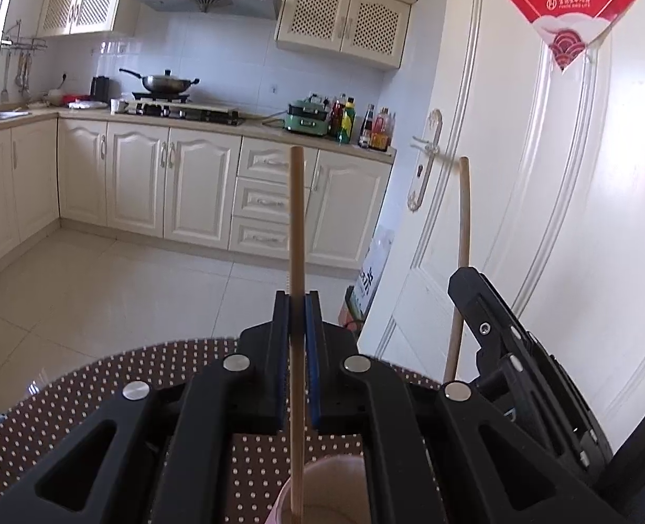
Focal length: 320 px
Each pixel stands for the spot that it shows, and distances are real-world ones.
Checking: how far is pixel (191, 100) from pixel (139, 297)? 129 centimeters
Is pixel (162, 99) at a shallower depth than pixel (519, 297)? No
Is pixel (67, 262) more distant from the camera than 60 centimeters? Yes
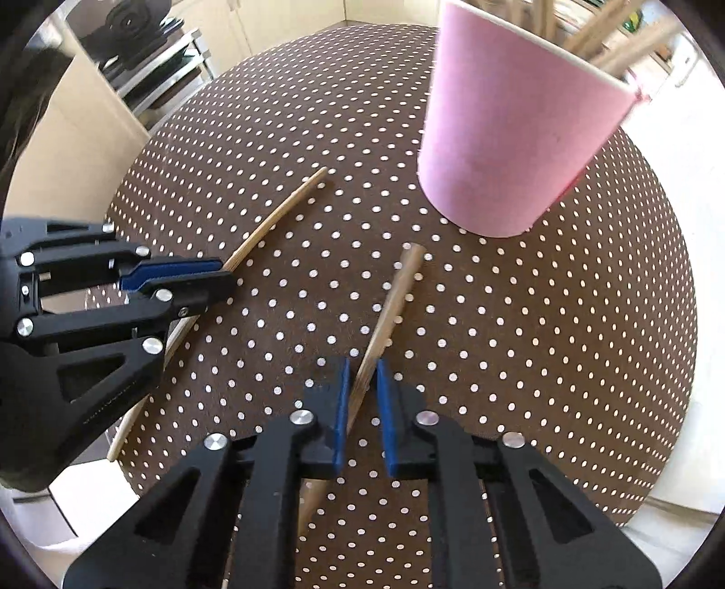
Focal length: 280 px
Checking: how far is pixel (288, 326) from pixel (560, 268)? 14 centimeters
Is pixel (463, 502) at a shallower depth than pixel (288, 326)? Yes
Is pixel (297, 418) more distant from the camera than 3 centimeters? Yes
